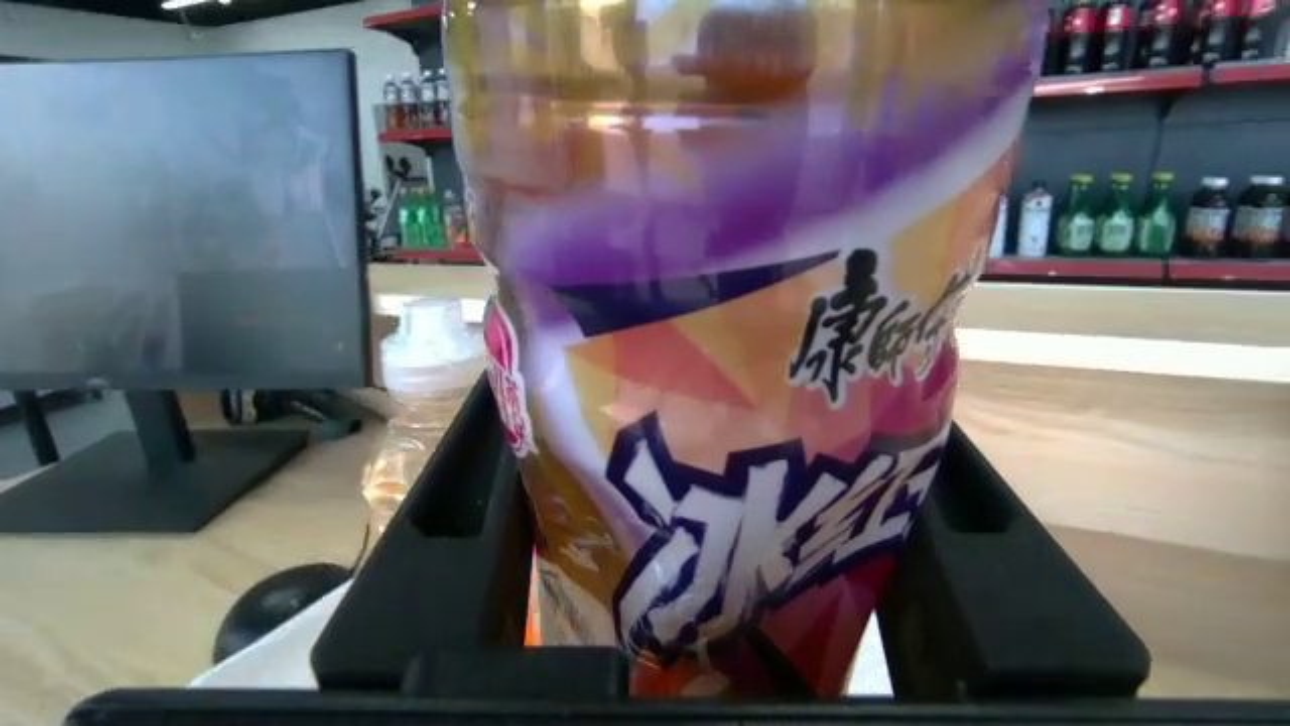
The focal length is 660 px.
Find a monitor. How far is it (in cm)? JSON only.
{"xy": [180, 212], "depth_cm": 53.9}
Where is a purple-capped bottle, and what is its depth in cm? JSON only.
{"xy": [746, 343], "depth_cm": 6.1}
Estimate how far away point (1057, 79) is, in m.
1.471
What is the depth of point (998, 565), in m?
0.074
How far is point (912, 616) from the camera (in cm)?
8.1
